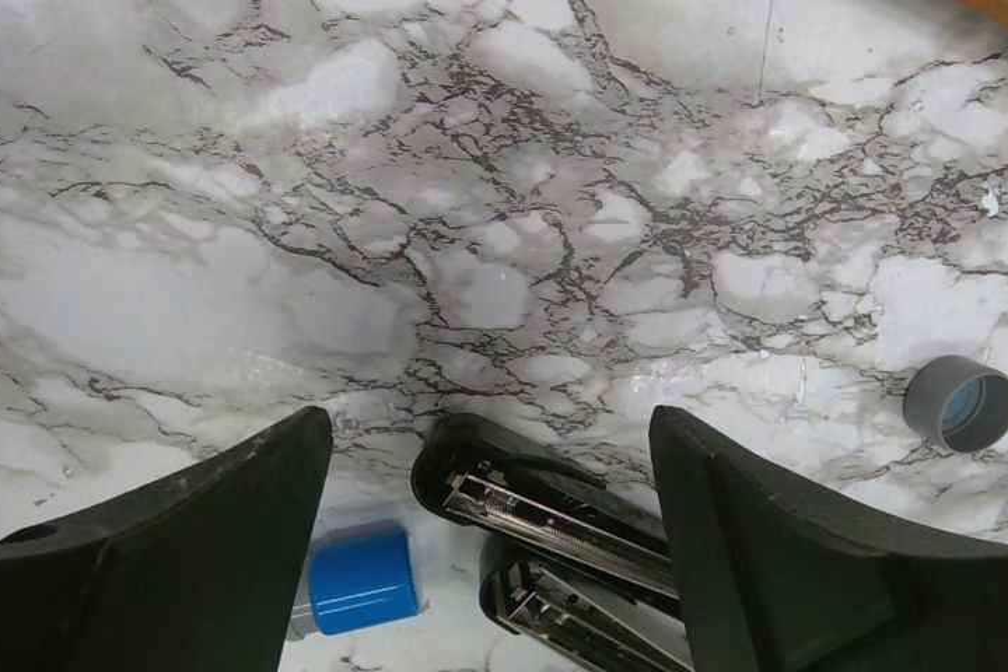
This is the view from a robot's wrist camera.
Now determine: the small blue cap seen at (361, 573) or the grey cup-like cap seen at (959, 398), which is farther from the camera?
the grey cup-like cap
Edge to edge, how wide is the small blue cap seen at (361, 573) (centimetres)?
~3.2 cm
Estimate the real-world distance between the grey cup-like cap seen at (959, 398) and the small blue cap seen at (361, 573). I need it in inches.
~8.7 in
